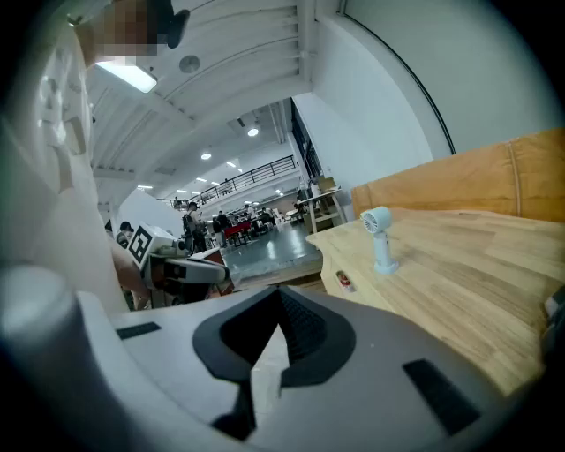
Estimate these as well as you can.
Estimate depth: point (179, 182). 5339 millimeters
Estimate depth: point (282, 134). 5457 millimeters
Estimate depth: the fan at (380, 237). 297 millimeters
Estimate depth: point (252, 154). 5733 millimeters
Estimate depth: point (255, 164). 5889 millimeters
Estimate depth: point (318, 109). 1731 millimeters
